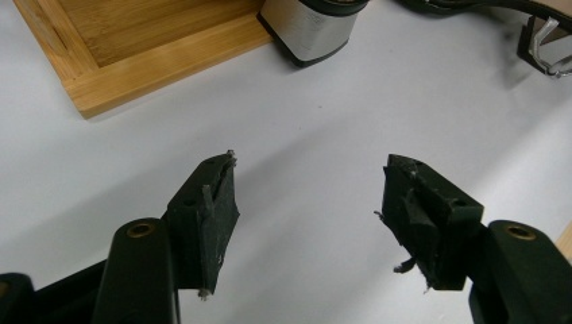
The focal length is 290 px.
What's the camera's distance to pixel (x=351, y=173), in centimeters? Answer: about 19.8 cm
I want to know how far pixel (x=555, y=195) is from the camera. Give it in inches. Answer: about 9.6 in
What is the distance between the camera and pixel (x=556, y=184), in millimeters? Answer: about 248 mm
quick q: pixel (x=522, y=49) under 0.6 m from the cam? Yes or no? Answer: yes
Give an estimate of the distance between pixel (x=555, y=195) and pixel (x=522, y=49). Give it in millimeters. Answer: about 138 mm
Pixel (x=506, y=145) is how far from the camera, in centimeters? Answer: about 24.4 cm
